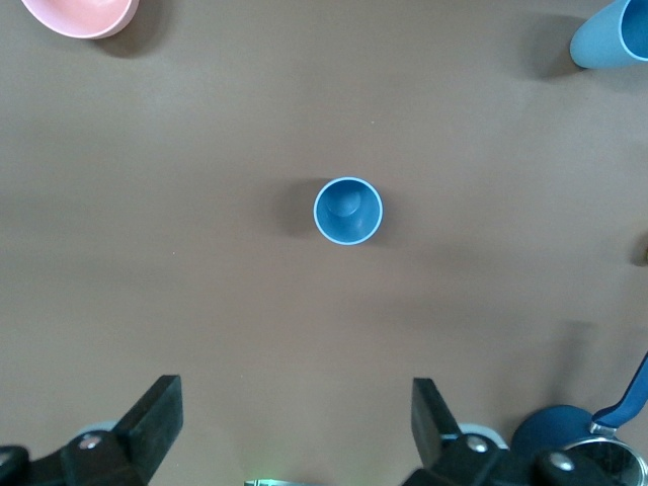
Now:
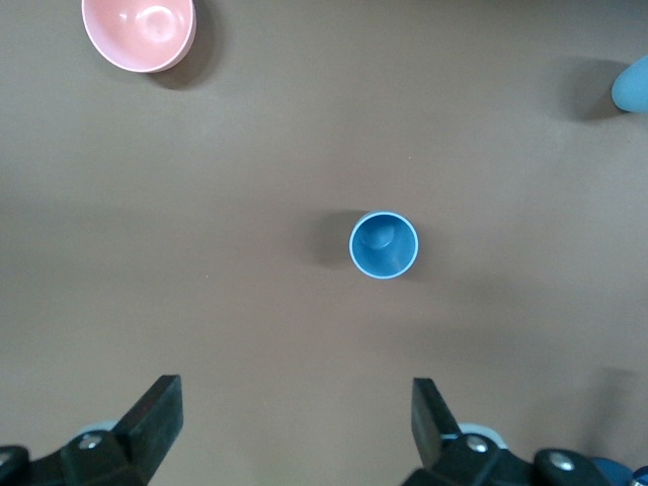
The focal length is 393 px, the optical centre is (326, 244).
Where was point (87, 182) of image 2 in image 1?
[38, 160]
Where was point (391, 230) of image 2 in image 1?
[357, 197]
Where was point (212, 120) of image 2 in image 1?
[166, 90]
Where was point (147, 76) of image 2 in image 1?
[92, 43]
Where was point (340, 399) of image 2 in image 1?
[315, 367]
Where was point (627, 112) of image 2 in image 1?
[585, 69]
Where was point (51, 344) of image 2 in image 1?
[15, 331]
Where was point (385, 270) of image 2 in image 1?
[351, 237]
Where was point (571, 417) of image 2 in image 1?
[537, 370]
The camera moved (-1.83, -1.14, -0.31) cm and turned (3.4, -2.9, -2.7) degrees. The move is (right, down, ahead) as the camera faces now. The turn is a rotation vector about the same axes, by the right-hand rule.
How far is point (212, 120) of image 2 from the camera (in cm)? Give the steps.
Same point in image 1: (166, 90)
Lens distortion: small
Without the rotation = (166, 90) rotated by (-3.4, 2.9, 2.7) degrees = (198, 112)
Disparity in x = 198 - 212 = -14 px
Pixels from centre = 198 - 326 = -128 px
Depth = (focal length · move right - pixels from centre · move ahead) / disparity = (393 · (-1.83) - (-128) · (-0.31)) / (-14) = (-719.19 - 39.68) / (-14) = -758.87 / (-14) = 54.2 cm
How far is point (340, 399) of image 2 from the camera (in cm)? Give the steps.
Same point in image 1: (315, 367)
Lens distortion: small
Without the rotation = (315, 367) rotated by (-3.4, 2.9, 2.7) degrees = (328, 393)
Disparity in x = 328 - 340 = -12 px
Pixels from centre = 328 - 326 = 2 px
Depth = (focal length · move right - pixels from centre · move ahead) / disparity = (393 · (-1.83) - 2 · (-0.31)) / (-12) = (-719.19 - (-0.62)) / (-12) = -718.57 / (-12) = 59.9 cm
